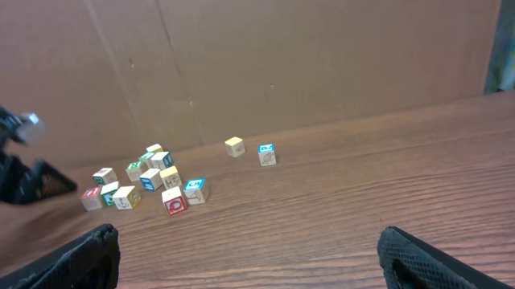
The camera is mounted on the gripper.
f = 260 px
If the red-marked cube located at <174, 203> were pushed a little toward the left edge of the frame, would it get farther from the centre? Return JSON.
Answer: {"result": "yes"}
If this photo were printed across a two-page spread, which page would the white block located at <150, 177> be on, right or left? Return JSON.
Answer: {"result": "left"}
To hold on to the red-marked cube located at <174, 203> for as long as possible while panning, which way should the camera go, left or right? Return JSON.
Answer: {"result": "left"}
